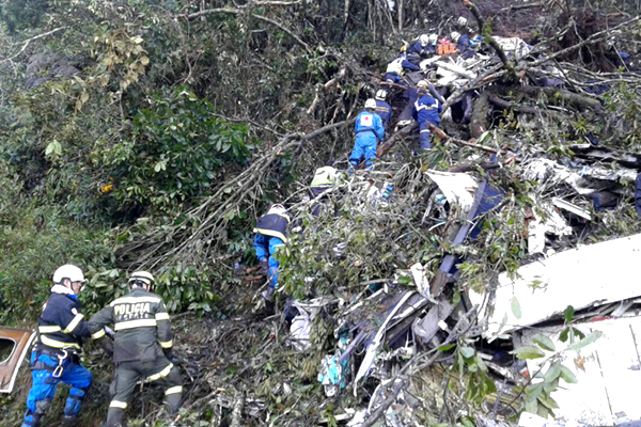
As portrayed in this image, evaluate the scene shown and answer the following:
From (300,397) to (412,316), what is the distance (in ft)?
3.50

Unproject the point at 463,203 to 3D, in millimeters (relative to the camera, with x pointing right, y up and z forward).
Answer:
(1126, 80, 4664)

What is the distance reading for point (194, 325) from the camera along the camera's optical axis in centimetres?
579

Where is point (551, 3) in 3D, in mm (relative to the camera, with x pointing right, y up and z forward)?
(3721, 3377, 9508)

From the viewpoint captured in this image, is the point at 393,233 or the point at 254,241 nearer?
the point at 393,233

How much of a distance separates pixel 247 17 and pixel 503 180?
4.82 metres

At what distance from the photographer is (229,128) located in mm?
6832

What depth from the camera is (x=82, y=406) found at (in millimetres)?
5293

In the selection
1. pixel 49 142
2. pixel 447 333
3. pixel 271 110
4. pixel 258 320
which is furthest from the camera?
pixel 271 110

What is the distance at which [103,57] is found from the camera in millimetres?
6965

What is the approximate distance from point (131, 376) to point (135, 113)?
386cm

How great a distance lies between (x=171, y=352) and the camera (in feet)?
16.1

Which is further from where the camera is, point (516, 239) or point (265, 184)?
point (265, 184)

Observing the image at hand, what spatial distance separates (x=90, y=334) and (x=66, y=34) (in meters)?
5.72

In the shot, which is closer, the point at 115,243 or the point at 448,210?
the point at 448,210

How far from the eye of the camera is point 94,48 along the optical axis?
722 cm

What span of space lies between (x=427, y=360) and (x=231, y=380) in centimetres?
187

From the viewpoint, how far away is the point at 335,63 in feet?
28.7

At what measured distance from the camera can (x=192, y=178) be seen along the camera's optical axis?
6676mm

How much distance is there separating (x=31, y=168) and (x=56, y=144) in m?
2.21

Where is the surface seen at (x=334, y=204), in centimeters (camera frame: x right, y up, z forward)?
(13, 8, 541)

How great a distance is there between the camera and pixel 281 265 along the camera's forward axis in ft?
16.4

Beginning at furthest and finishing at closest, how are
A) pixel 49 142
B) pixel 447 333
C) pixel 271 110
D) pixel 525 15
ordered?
pixel 525 15 > pixel 271 110 > pixel 49 142 > pixel 447 333
